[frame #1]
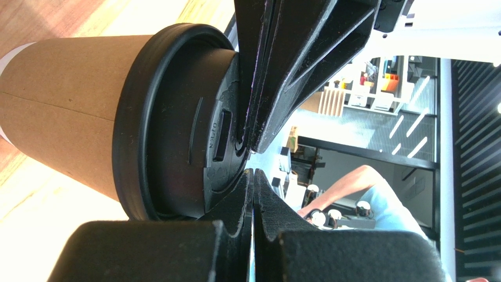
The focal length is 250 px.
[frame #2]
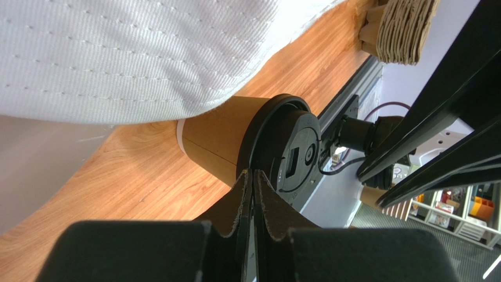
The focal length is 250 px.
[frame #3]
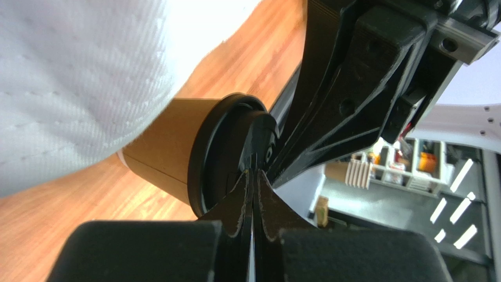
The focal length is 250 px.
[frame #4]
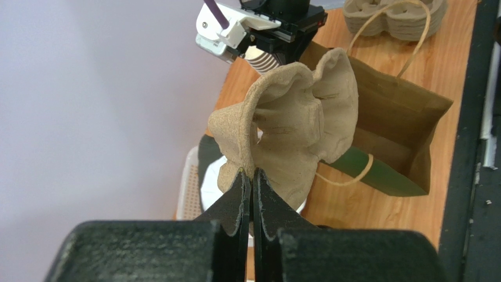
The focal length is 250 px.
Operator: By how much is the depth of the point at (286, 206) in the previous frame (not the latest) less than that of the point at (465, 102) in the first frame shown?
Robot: 3367 millimetres.
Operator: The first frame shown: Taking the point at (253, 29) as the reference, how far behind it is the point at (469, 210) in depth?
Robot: 2851 millimetres.
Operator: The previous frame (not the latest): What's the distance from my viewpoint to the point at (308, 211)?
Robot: 855 millimetres.
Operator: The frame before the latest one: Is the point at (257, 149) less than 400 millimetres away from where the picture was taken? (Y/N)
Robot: Y.
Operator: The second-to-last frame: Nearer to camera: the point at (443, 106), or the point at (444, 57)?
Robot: The point at (444, 57).
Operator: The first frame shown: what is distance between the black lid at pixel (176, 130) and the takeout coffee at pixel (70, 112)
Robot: 39 millimetres.
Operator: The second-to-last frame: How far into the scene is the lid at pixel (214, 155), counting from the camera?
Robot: 142 millimetres.
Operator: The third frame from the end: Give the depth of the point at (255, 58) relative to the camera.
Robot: 74 millimetres.
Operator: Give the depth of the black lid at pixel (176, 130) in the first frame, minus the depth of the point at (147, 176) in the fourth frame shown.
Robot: -670 millimetres.
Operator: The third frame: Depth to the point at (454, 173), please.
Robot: 3894 millimetres.
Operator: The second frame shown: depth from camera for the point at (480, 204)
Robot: 3646 millimetres.
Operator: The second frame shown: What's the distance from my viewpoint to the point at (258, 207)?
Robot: 89 millimetres.
